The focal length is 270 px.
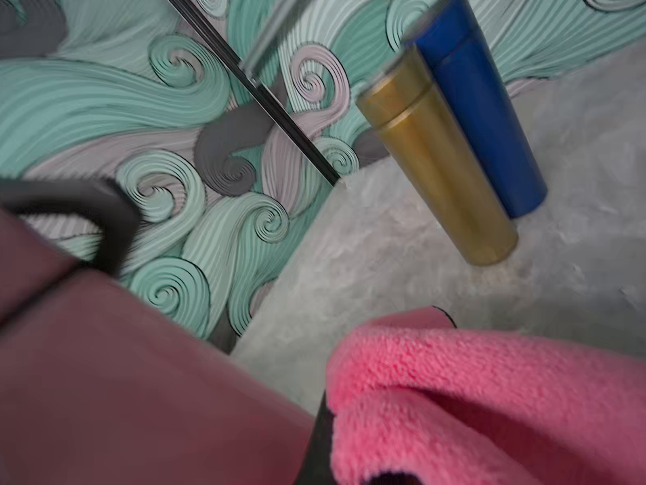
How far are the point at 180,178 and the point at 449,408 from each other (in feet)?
2.440

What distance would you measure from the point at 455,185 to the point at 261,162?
0.662m

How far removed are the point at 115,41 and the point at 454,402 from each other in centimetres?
85.8

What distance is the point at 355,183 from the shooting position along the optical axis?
78.6cm

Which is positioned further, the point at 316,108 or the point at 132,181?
the point at 316,108

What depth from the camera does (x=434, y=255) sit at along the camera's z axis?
14.81 inches

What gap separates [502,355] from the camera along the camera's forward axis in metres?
0.067

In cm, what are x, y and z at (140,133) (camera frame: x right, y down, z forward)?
(-40.5, -22.8, 64.5)

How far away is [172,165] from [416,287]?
2.030ft

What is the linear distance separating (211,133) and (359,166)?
17.02 inches

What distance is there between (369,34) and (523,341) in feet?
2.191

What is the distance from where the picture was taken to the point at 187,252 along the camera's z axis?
2.252ft

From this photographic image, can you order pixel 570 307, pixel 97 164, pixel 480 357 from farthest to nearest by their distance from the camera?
1. pixel 97 164
2. pixel 570 307
3. pixel 480 357

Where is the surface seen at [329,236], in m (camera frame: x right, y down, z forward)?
(0.020, -0.014, 0.679)

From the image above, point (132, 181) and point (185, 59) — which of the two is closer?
point (132, 181)

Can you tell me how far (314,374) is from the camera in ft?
1.322

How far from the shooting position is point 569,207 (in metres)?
0.274

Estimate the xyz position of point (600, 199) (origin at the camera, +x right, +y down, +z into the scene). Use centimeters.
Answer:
(28.5, -4.1, 25.4)

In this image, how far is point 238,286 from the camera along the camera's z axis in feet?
2.461

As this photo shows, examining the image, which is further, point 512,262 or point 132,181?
point 132,181

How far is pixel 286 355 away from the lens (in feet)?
1.609

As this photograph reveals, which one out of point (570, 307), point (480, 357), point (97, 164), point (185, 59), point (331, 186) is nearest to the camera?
point (480, 357)

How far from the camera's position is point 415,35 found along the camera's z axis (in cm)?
24.1
